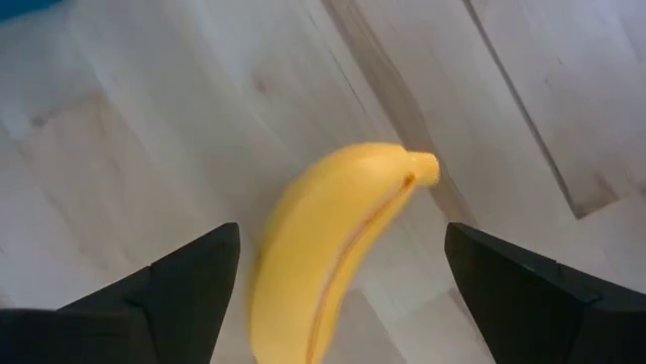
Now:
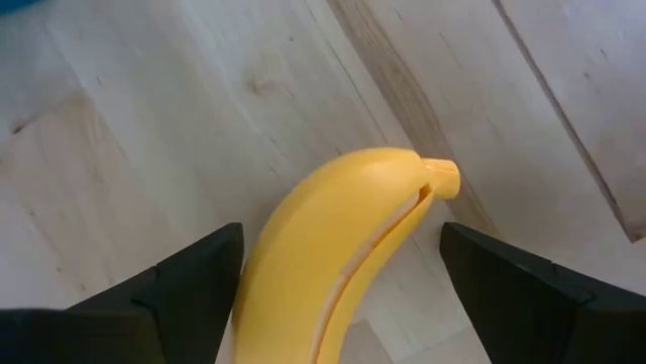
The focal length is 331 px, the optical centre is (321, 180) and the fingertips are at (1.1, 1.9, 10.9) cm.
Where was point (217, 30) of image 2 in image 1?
[227, 35]
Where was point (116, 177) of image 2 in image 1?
[133, 168]
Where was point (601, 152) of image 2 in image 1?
[554, 142]
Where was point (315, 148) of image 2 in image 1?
[315, 139]
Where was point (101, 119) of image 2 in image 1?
[118, 115]
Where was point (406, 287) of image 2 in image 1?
[393, 260]
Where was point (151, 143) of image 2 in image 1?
[166, 136]
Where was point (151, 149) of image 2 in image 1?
[166, 141]
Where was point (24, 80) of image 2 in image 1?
[45, 77]
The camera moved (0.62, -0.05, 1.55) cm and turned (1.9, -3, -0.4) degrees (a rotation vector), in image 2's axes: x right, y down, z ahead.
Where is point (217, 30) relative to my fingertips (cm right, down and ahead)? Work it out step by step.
In image 1: (227, 35)
Lens distortion: small
With the camera's turn undone = (227, 35) rotated by (-1.9, 3, 0.4) degrees = (248, 49)
Disparity in x = 248 - 217 = 31 px
Pixels from centre = 248 - 321 = -73 px
Depth = (focal length · move right - pixels from centre · move ahead) / disparity = (331 · 0.62 - (-73) · 1.55) / 31 = (205.22 - (-113.15)) / 31 = 318.37 / 31 = 10.3 cm
Right of the camera = (x - centre x) · depth / focal length = (217 - 321) · 10.3 / 331 = -3.2 cm
Down from the camera = (y - centre y) · depth / focal length = (30 - 180) · 10.3 / 331 = -4.7 cm
Offset = (right, down, depth) - fingertips = (-3.2, -4.7, 10.3) - (1.1, 1.9, 10.9) = (-4.3, -6.6, -0.6) cm
Between the fingers? no
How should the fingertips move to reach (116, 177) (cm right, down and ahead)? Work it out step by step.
In image 1: (133, 168)
Lens distortion: small
With the camera's turn undone = (133, 168) rotated by (-1.9, 3, 0.4) degrees = (155, 178)
Disparity in x = 155 - 116 = 39 px
Pixels from centre = 155 - 321 = -166 px
Depth = (focal length · move right - pixels from centre · move ahead) / disparity = (331 · 0.62 - (-166) · 1.55) / 39 = (205.22 - (-257.3)) / 39 = 462.52 / 39 = 11.9 cm
Right of the camera = (x - centre x) · depth / focal length = (116 - 321) · 11.9 / 331 = -7.4 cm
Down from the camera = (y - centre y) · depth / focal length = (177 - 180) · 11.9 / 331 = -0.1 cm
Offset = (right, down, depth) - fingertips = (-7.4, -0.1, 11.9) - (1.1, 1.9, 10.9) = (-8.5, -2.0, 1.0) cm
Between the fingers? no
